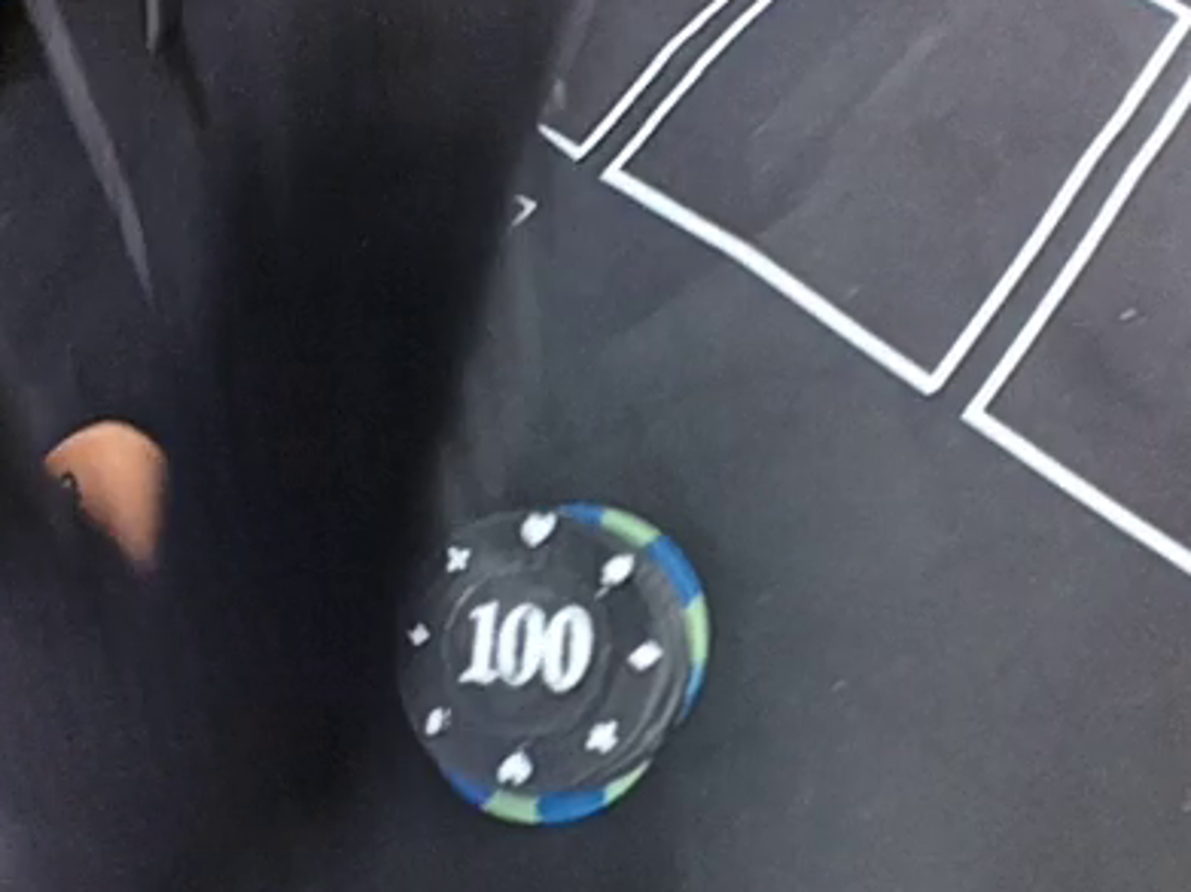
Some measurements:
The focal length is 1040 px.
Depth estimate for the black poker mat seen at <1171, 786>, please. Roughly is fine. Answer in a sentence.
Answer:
The z-distance from the camera to the black poker mat seen at <1171, 786> is 0.13 metres.
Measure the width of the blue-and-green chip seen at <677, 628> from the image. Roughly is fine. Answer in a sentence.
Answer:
A gripper closing on the blue-and-green chip seen at <677, 628> needs an opening of about 0.04 metres.
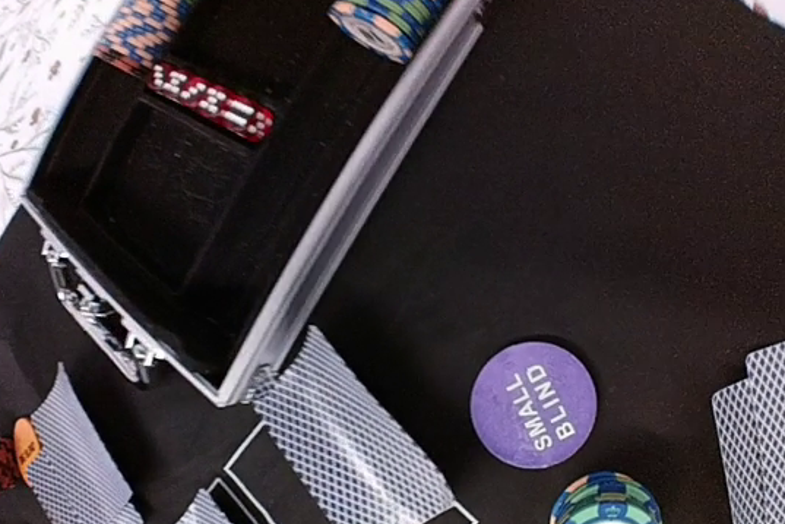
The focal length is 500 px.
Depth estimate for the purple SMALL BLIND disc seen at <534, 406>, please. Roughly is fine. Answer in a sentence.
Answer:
The z-distance from the camera to the purple SMALL BLIND disc seen at <534, 406> is 0.17 metres.
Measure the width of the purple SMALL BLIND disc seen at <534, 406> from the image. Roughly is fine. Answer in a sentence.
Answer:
A gripper closing on the purple SMALL BLIND disc seen at <534, 406> needs an opening of about 0.05 metres.
